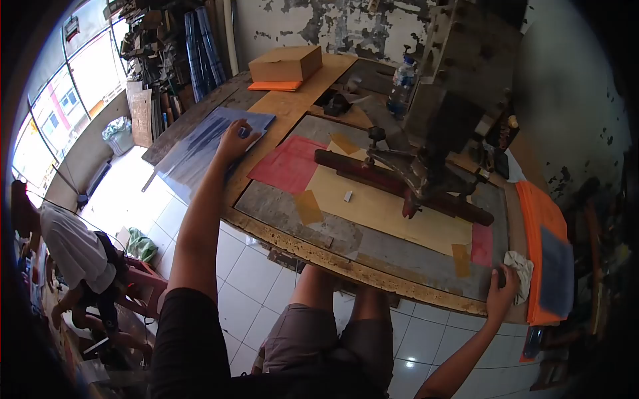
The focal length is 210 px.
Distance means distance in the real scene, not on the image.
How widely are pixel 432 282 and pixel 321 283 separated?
39.3 cm

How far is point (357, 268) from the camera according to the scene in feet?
1.286

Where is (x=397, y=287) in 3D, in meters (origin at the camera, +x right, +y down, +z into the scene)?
(0.149, 0.184, 0.373)

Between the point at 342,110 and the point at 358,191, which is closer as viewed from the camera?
the point at 358,191

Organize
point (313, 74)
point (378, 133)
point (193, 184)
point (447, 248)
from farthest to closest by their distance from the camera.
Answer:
point (313, 74) → point (193, 184) → point (447, 248) → point (378, 133)

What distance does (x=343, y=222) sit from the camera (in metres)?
0.442

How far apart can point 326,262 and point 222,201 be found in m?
0.275

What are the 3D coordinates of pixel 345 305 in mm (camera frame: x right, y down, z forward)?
(127, 665, 1138)

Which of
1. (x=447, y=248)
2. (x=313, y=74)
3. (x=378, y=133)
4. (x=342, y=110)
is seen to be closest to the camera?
(x=378, y=133)

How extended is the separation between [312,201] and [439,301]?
369 millimetres

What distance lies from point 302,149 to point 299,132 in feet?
0.273

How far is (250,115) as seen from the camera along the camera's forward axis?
24.70 inches

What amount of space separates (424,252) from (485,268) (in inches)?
7.75

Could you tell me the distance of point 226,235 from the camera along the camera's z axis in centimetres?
133.3

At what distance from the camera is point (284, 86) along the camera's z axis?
723 millimetres

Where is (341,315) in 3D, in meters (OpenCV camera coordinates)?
(0.101, 0.704, 1.081)

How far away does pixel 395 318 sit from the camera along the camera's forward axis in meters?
1.069

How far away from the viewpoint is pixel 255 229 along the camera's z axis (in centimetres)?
42.6

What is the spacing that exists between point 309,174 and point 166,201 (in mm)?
1794

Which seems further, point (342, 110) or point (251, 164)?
point (342, 110)

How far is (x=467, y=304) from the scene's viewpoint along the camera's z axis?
0.340 metres

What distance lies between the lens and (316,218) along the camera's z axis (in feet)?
1.466
